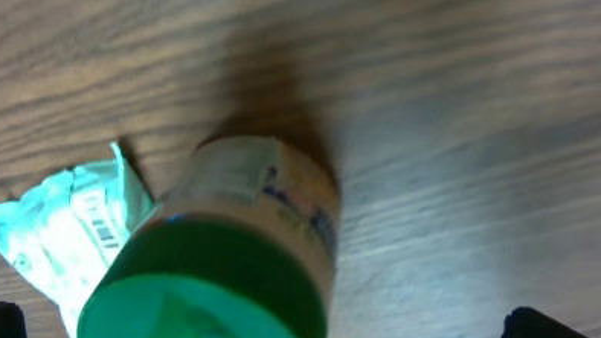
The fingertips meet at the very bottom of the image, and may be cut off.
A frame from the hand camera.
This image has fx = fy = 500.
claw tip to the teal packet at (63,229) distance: 5 inches
